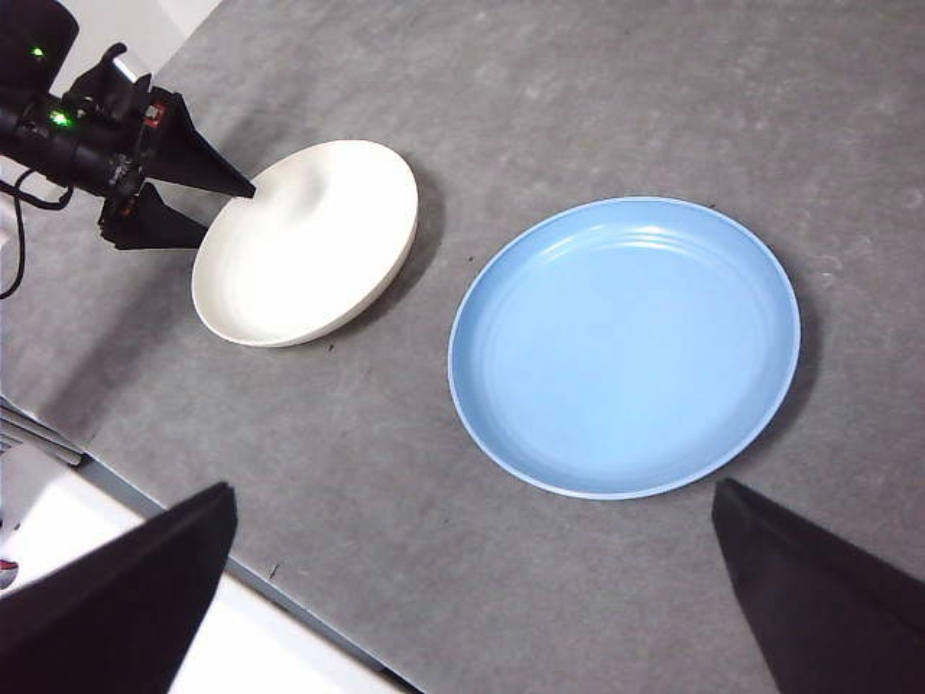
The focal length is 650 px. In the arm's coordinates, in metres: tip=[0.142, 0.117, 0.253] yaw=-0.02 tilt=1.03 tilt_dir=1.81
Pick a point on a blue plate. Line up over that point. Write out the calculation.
Blue plate: pixel (626, 347)
Where the gripper would land: (671, 680)
Gap right in the picture ≈ 0.004 m
Gap up in the picture ≈ 0.175 m
Picture right, in the arm's axes = (cos(yaw), sin(yaw)) = (cos(-0.02), sin(-0.02)) = (1.000, -0.020)
Picture up, in the arm's axes = (-sin(yaw), cos(yaw)) = (0.020, 1.000)
Move = gap right × picture right + gap up × picture up = 0.004 × (1.000, -0.020) + 0.175 × (0.020, 1.000) = (0.007, 0.175) m
Target = tip + move = (0.142, 0.117) + (0.007, 0.175) = (0.149, 0.292) m
Distance to move = √(0.007² + 0.175²) = 0.175 m
Lined up before the move (within 0.02 m)? 0.175 ≥ 0.02, so no
